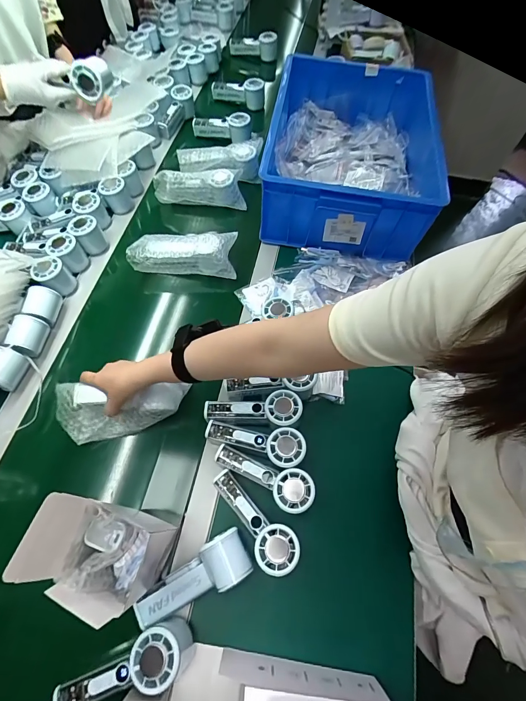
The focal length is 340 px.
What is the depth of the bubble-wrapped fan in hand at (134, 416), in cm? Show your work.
Opposite edges: (55, 392), (188, 392)
True size ≈ 21.6 cm
Apparent size = 188 − 55 = 133 px
Distance = focal length × true size ÷ apparent size = 340 × 21.6 ÷ 133 = 55.2 cm
